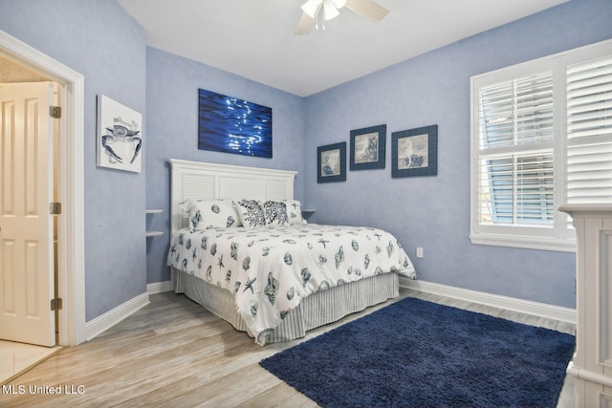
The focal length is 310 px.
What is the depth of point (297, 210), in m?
4.090
